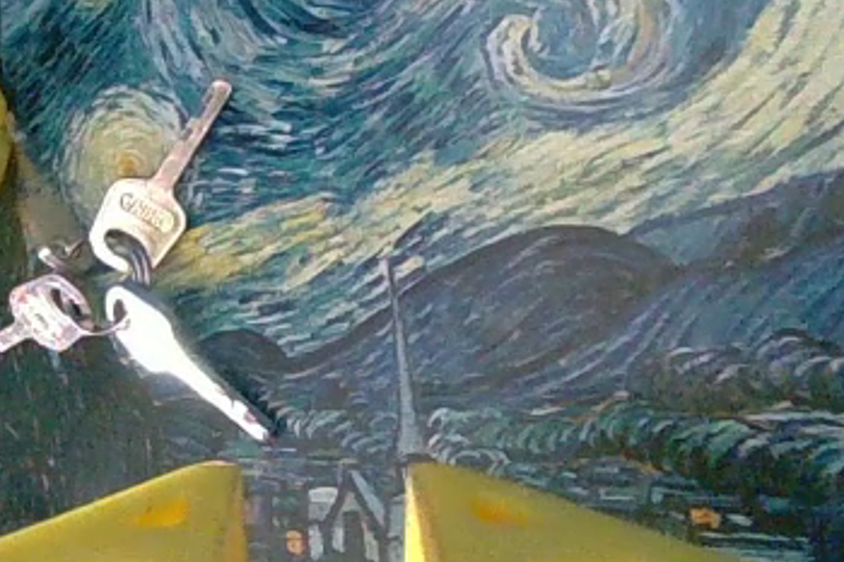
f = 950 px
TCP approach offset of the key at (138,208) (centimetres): 8
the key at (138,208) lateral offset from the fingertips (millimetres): left by 32
